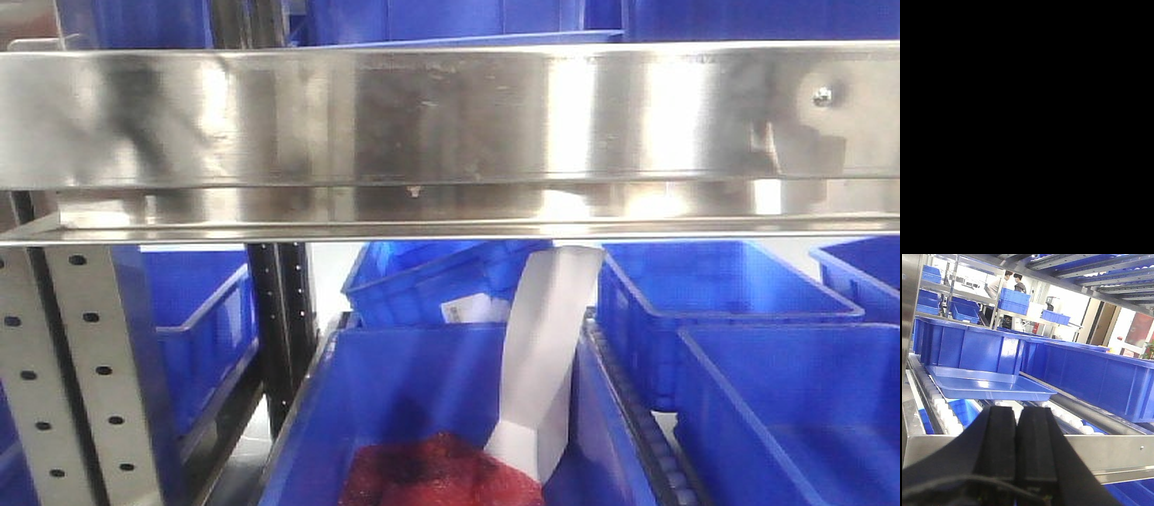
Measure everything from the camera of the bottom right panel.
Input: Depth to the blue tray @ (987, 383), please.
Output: ~774 millimeters.
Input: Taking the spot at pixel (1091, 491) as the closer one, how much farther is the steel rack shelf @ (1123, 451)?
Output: ~483 millimeters.
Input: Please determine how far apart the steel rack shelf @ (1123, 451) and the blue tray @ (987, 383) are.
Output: ~406 millimeters.
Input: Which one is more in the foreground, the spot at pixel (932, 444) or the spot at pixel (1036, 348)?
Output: The spot at pixel (932, 444).
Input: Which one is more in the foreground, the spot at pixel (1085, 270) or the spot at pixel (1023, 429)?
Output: The spot at pixel (1023, 429).
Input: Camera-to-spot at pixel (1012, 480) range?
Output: ~72 millimeters.
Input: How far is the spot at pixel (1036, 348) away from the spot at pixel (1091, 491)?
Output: ~1020 millimeters.
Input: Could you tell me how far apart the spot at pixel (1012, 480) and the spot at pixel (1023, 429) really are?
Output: ~25 millimeters.
